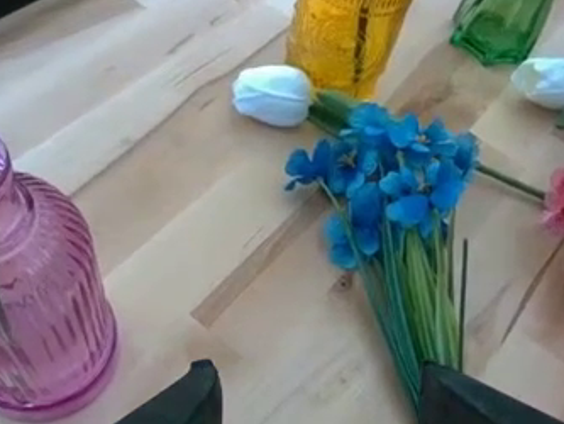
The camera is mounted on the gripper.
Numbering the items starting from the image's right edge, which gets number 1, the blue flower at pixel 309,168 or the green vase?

The green vase.

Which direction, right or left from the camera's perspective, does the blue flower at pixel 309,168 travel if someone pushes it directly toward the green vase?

Right.

